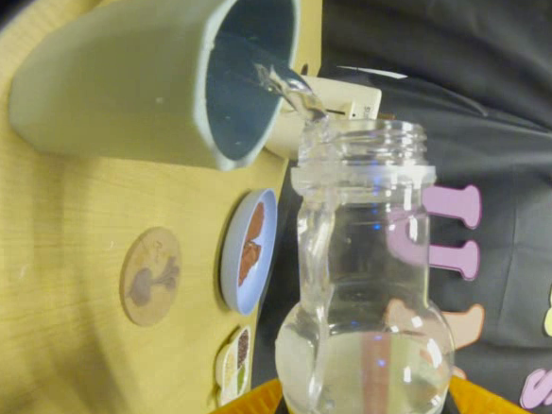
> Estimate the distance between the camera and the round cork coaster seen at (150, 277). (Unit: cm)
Approximately 28.6 cm.
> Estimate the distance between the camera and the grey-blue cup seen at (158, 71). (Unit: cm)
Approximately 7.8 cm.
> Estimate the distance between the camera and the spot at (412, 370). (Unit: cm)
Approximately 7.5 cm.
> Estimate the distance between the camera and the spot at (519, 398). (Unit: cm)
Approximately 62.4 cm.
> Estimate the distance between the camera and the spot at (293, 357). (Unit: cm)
Approximately 9.1 cm.
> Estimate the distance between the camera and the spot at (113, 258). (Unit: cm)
Approximately 23.3 cm.
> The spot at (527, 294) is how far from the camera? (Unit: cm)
It's roughly 72.9 cm from the lens.
